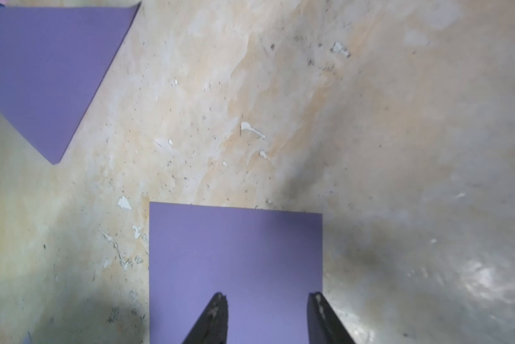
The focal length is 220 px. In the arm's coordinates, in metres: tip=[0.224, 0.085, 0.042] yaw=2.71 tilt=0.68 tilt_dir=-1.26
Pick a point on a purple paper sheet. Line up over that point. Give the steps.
Purple paper sheet: pixel (250, 254)
Where the gripper would land: (291, 274)
Offset right in the image ≈ -0.028 m
Offset up in the image ≈ 0.008 m
Image right, in the arm's axes = (cos(yaw), sin(yaw)) = (cos(2.71), sin(2.71)) = (-0.908, 0.418)
Image up, in the arm's axes = (-sin(yaw), cos(yaw)) = (-0.418, -0.908)
Move = offset right × image right + offset up × image up = -0.028 × (-0.908, 0.418) + 0.008 × (-0.418, -0.908) = (0.022, -0.019) m
Goal = tip + move = (0.224, 0.085) + (0.022, -0.019) = (0.246, 0.066) m
Distance to move = √(0.022² + (-0.019)²) = 0.029 m
Already lined up (within 0.02 m)? 0.029 ≥ 0.02, so no
